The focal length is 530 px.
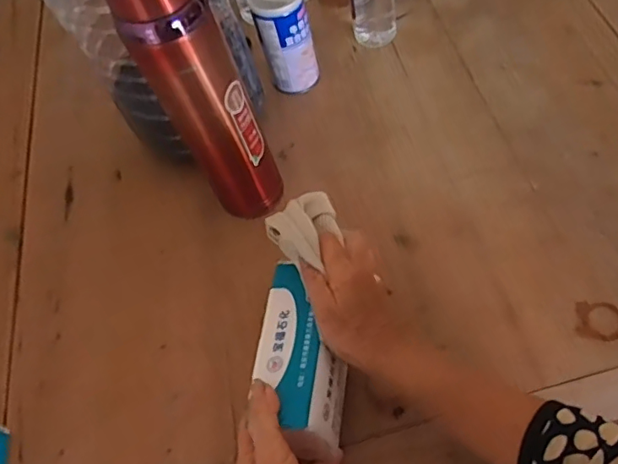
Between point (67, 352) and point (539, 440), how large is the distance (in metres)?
0.48

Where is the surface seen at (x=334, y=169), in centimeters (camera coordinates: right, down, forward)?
(3.5, -7.3, 65.1)

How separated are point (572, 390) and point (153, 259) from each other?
0.47m

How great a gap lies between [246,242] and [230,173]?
0.08m

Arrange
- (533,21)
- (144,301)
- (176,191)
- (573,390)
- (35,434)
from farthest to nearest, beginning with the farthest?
1. (533,21)
2. (176,191)
3. (144,301)
4. (35,434)
5. (573,390)

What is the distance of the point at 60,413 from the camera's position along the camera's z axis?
552 mm

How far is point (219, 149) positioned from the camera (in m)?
0.57

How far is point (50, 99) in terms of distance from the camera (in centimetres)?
83.8

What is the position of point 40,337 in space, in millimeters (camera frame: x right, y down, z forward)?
(-278, 116, 605)

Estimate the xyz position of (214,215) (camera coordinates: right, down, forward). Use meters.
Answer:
(-0.105, -0.015, 0.644)

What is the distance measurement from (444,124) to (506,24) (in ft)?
0.68

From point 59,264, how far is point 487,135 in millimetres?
525

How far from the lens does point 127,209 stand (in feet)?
2.23

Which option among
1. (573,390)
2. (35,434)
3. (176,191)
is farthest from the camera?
(176,191)

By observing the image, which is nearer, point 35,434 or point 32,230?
point 35,434

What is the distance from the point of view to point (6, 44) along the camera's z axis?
3.019 feet

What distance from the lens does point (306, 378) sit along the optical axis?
412 millimetres

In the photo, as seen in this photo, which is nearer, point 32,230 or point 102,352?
point 102,352

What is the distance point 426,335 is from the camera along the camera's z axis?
0.51 m

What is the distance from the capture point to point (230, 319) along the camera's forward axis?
0.57 metres

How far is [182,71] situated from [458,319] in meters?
0.34

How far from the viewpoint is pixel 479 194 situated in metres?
0.60

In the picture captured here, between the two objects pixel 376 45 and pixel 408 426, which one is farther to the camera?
pixel 376 45
